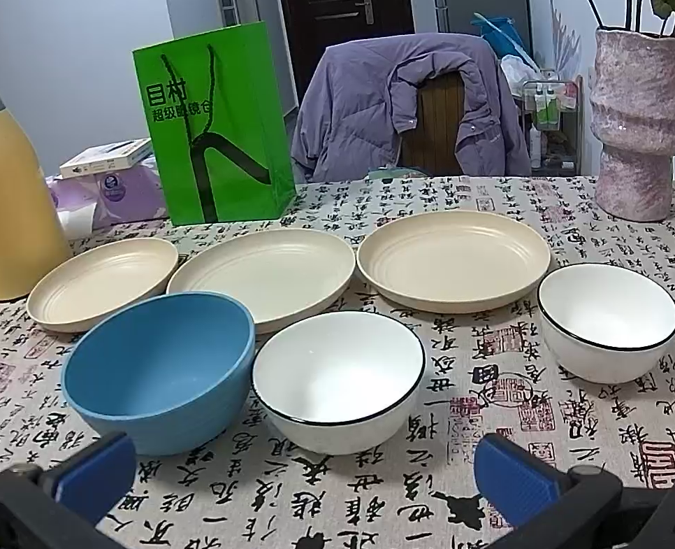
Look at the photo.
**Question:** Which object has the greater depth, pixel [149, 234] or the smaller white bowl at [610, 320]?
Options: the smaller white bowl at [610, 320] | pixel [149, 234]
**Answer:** pixel [149, 234]

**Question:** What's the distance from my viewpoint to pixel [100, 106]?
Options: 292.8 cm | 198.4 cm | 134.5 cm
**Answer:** 292.8 cm

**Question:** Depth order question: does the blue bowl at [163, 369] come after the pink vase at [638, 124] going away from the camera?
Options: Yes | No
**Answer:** No

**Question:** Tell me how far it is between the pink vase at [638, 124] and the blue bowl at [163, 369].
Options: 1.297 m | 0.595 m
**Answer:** 0.595 m

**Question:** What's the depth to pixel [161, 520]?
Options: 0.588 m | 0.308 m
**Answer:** 0.308 m

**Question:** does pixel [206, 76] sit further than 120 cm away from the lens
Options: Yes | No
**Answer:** No

